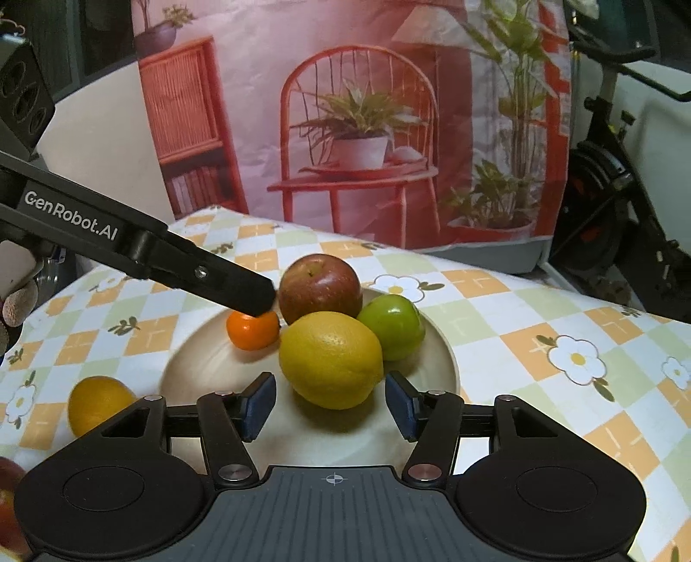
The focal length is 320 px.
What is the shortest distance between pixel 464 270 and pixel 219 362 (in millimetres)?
262

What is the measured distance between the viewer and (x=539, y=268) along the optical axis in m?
1.080

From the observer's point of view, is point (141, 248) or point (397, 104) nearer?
point (141, 248)

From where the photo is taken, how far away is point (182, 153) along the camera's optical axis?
698 millimetres

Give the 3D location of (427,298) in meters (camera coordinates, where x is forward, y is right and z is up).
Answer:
(0.292, 0.090, 0.004)

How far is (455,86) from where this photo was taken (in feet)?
2.202

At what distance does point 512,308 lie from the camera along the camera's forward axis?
0.262 metres

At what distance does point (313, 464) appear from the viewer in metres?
0.168

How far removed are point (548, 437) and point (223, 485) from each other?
0.250ft

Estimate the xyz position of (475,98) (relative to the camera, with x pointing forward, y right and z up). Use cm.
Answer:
(69.1, 39.8, 56.1)

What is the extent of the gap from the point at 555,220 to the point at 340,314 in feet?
3.717

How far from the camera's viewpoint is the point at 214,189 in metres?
0.770

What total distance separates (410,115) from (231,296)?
0.798 m

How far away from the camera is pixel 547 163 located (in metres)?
0.796

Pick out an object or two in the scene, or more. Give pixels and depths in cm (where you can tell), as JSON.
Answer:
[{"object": "yellow lemon", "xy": [330, 358], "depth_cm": 16.5}, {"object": "red apple", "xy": [319, 283], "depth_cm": 21.7}, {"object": "red fruit", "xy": [8, 510]}, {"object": "checked tablecloth", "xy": [518, 328], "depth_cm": 24.1}, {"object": "green fruit", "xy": [393, 326], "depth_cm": 19.6}, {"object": "printed backdrop", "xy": [359, 129], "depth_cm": 73.2}]

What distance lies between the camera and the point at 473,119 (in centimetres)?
72.9

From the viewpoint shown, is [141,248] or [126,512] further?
[141,248]

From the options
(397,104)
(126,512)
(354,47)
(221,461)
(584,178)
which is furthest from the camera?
(584,178)
